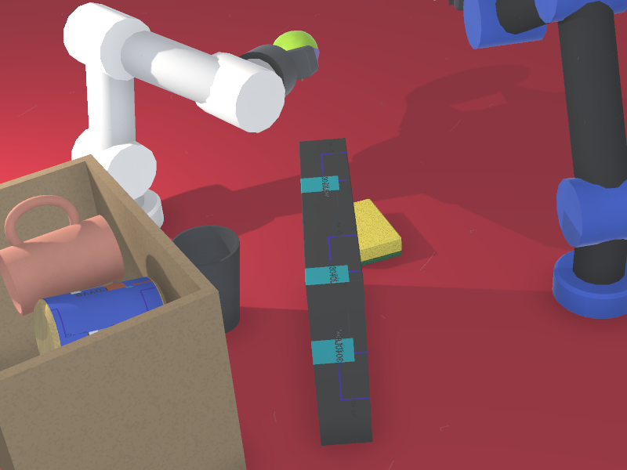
**Where along the depth axis is the mug at <58, 256>, counting from the camera?**
Approx. 0.93 m.

**Which is the more distant of the box at <335, 294> and the spot at pixel <623, 67>?**
The spot at pixel <623, 67>.

**From the camera, how far is the spot at pixel <420, 322>?**
Approx. 1.14 m.

**What distance separates the spot at pixel <221, 230> from the camera?**
Approx. 1.14 m.

**Depth to the spot at pixel <230, 128>, please.**
Approx. 1.57 m.

**Is the spot at pixel <63, 117> farther from the camera than the spot at pixel <292, 402>, or is it the other way around?**
The spot at pixel <63, 117>.

**the depth at the spot at pixel <454, 289>?**
Approx. 1.19 m.

